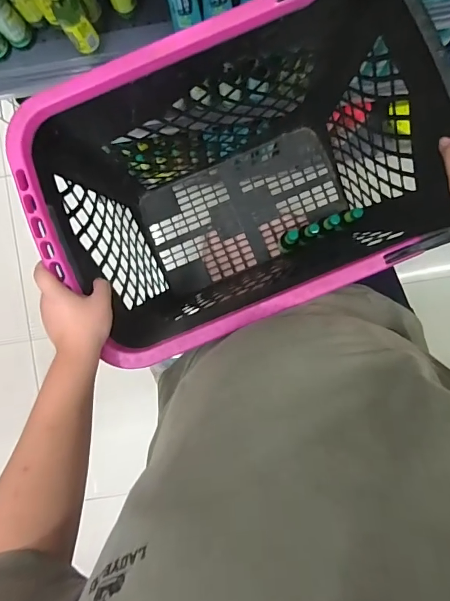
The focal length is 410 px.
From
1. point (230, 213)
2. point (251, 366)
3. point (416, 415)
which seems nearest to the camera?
point (416, 415)

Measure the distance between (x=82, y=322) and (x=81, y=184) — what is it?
0.282m

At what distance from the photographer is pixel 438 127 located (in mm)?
532

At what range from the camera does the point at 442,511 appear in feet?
0.668

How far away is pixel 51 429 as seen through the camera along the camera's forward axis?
43.9cm

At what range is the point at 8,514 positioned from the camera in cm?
38.9

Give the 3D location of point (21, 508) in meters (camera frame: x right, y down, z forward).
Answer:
(-0.188, 0.191, 0.397)

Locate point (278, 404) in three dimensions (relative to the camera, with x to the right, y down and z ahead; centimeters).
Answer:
(4.0, 7.6, 30.8)

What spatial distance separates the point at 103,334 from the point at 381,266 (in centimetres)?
35.7

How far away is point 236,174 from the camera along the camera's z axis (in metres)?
0.934

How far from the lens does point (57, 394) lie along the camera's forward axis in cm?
45.6

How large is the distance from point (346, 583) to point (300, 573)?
2.1cm

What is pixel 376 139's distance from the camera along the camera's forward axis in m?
0.692

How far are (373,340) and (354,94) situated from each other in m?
0.512

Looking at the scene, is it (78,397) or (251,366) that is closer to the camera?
(251,366)

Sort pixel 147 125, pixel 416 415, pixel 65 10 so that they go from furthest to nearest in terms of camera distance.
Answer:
pixel 147 125, pixel 65 10, pixel 416 415

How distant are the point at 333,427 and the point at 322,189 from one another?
0.763 meters

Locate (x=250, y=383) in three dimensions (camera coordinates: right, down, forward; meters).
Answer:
(0.022, 0.068, 0.350)

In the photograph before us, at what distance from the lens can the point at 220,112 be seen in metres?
0.709

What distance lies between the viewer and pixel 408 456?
234 millimetres

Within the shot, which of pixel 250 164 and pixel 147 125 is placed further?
pixel 250 164

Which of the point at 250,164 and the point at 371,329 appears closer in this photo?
the point at 371,329

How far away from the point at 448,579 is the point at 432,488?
42mm
